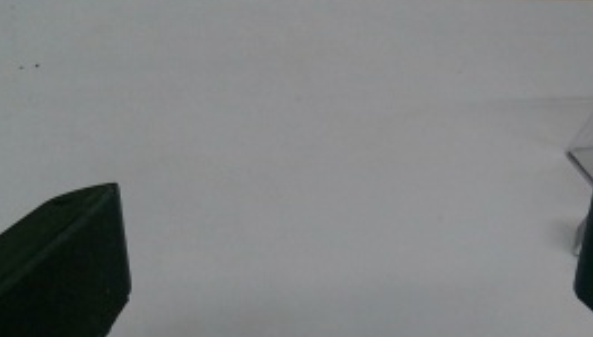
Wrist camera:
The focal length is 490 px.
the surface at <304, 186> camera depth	0.233 m
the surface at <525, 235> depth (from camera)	0.230 m
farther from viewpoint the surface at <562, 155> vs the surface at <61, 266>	The surface at <562, 155>
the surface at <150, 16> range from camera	0.322 m
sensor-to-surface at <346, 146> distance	0.258 m
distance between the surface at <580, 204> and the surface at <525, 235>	0.048 m
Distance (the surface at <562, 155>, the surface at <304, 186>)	0.163 m
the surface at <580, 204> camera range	0.251 m
